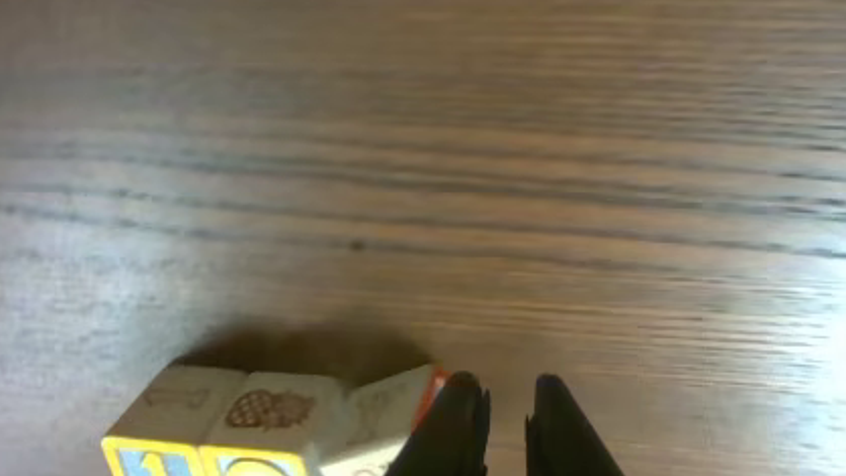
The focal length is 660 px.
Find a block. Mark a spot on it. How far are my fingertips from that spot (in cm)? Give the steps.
Where the fingertips would meet: at (500, 407), depth ≈ 9.5 cm
Block: at (262, 450), depth ≈ 17.9 cm
Ahead = object depth − fingertip depth = 17.9 − 9.5 = 8.4 cm
Right of the fingertips ≈ -6.5 cm
Down from the fingertips ≈ 4.3 cm
Straight-line distance = √(ahead² + right² + down²) = √(8.4² + (-6.5)² + 4.3²) = 11.5 cm
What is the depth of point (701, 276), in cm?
17.3
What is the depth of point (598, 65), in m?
0.16
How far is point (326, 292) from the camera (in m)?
0.19
